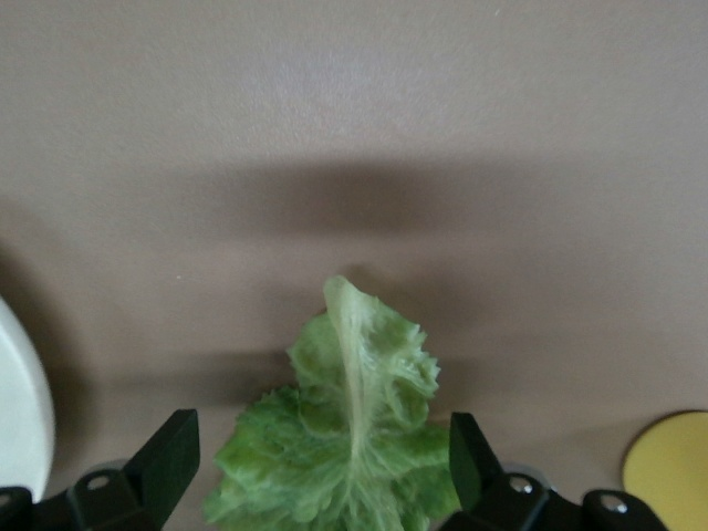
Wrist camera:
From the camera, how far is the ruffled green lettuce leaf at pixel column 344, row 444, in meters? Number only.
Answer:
0.190
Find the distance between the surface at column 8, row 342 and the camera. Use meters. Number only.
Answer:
0.167
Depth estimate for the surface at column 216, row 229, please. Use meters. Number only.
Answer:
0.180
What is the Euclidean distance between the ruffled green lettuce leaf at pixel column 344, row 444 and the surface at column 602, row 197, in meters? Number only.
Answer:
0.152
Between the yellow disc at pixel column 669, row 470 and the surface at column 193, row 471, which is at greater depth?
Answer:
yellow disc at pixel column 669, row 470
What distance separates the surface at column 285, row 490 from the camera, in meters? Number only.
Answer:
0.190
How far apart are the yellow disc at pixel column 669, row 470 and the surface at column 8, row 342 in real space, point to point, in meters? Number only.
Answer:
0.280
